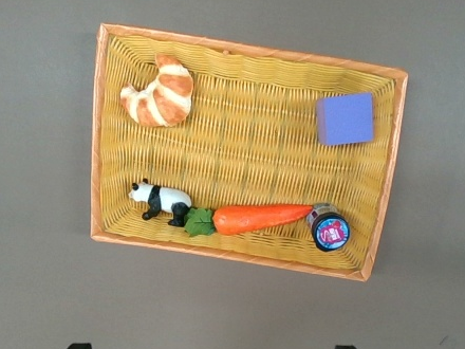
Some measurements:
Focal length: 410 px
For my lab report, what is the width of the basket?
27.7 centimetres
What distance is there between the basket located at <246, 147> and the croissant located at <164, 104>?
13.3 centimetres
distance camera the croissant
53.7 centimetres
